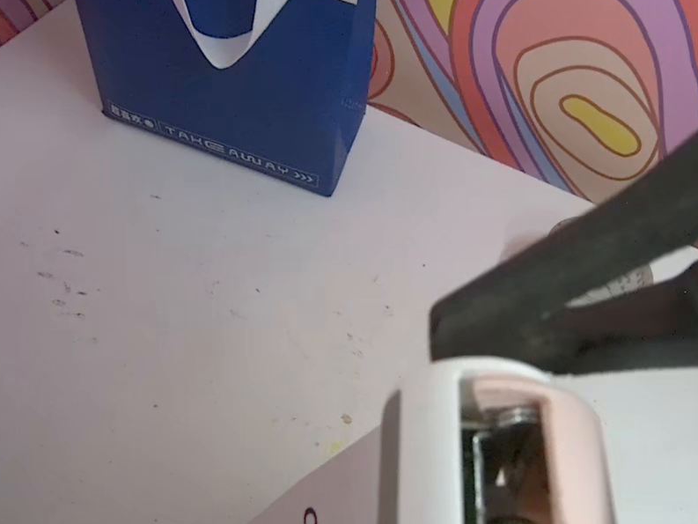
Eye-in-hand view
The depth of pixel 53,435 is thirty-seven centimetres.
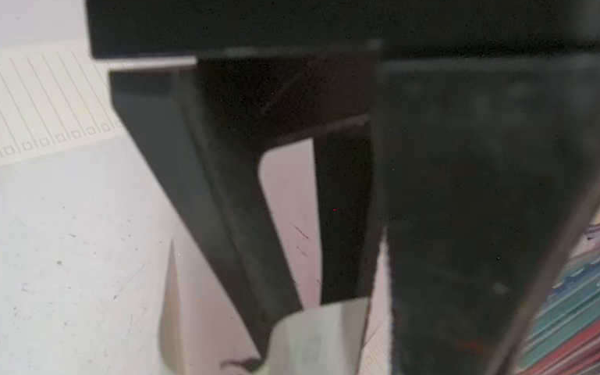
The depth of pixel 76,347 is twenty-four centimetres.
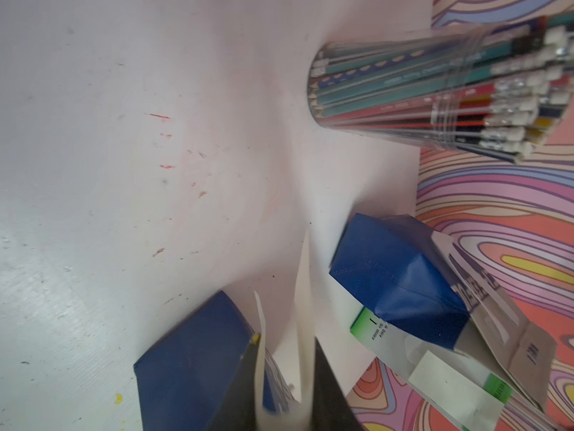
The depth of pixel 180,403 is twenty centimetres.
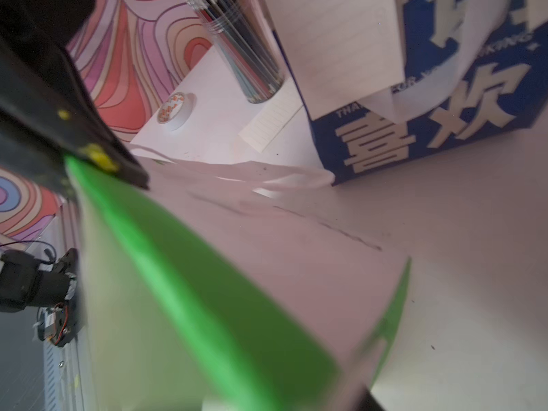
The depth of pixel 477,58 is nineteen centimetres.
